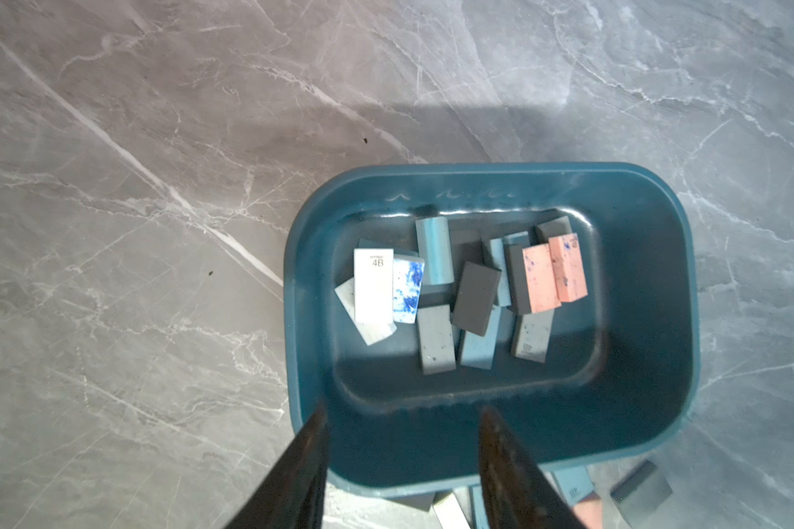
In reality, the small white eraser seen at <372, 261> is 2.4 centimetres wide.
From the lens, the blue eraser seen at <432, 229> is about 21.3 centimetres away.
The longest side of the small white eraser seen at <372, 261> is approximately 4.4 centimetres.
